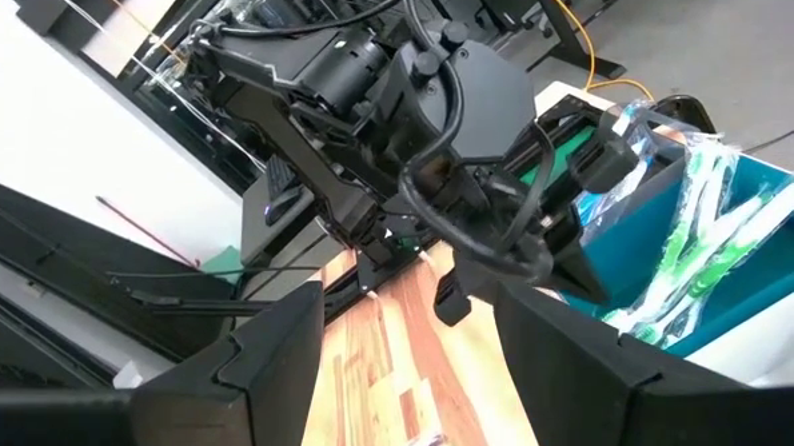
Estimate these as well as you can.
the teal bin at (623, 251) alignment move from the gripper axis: 22 centimetres to the right; 11 centimetres down
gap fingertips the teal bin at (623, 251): 36 centimetres
